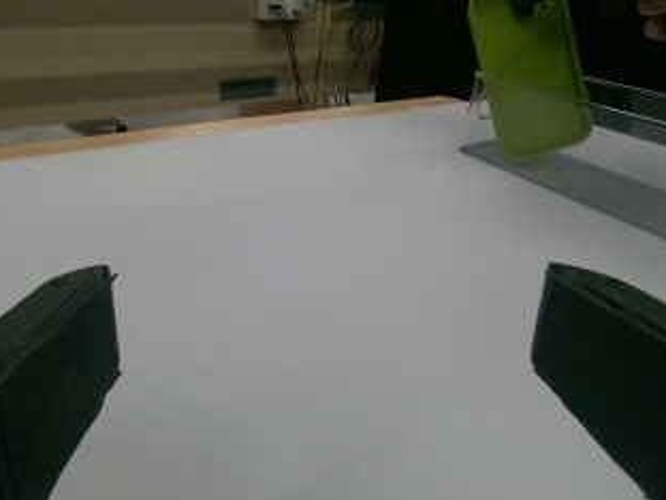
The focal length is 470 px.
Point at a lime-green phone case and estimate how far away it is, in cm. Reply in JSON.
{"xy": [526, 48], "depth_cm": 40.9}
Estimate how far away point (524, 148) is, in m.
0.397
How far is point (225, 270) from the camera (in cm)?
26.4
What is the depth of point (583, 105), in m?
0.353
